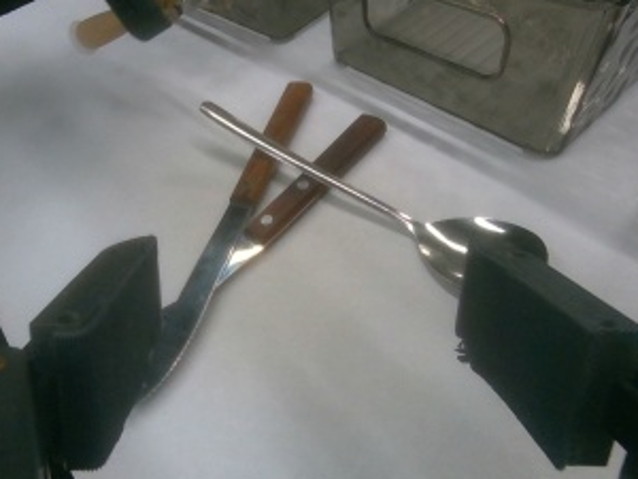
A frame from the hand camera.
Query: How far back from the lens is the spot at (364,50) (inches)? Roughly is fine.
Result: 11 in from the camera.
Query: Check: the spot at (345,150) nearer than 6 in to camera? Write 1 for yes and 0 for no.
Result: 0
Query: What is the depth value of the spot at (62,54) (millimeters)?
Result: Roughly 349 mm from the viewpoint.
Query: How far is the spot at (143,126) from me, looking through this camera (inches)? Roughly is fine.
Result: About 11 in from the camera.
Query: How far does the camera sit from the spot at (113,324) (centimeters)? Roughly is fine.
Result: It's 7 cm away.
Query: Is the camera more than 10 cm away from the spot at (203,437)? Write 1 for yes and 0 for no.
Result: 1
